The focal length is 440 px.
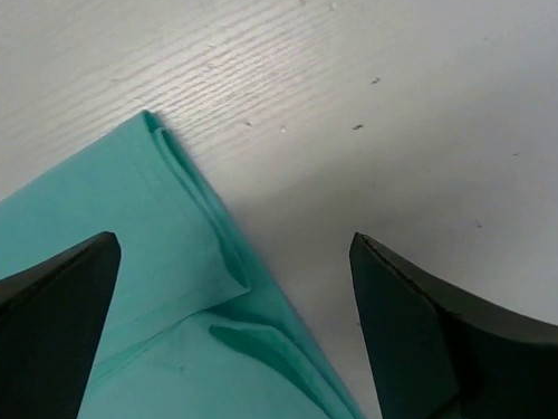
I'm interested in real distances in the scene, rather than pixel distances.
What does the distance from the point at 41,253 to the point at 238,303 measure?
0.348 ft

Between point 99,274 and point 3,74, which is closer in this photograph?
point 99,274

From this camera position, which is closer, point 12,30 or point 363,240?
point 363,240

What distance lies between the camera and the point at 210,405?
23.4cm

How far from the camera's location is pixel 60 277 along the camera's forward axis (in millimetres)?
103

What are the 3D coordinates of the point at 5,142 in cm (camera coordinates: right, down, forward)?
(-13.9, -3.4, 21.1)

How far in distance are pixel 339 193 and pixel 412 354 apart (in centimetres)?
11.9

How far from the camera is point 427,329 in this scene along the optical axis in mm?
90

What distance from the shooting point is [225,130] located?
0.207 metres

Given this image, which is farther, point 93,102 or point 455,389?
point 93,102

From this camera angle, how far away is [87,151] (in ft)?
0.690

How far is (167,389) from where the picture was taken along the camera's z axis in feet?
0.765

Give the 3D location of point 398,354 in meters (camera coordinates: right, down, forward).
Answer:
(0.029, 0.035, 0.107)

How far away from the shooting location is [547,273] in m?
0.215

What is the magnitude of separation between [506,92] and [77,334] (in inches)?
7.80

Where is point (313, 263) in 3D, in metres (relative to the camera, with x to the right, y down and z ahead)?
(0.016, 0.026, 0.218)

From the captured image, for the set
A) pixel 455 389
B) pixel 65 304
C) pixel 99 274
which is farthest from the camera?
pixel 99 274

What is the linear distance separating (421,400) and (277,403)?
15.2 cm

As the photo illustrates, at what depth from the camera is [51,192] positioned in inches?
8.45

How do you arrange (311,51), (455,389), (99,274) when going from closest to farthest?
(455,389) → (99,274) → (311,51)

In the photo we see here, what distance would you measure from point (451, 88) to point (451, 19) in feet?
0.099

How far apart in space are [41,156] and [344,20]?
16.1 centimetres

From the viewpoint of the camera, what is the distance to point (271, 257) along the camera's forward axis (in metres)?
0.218
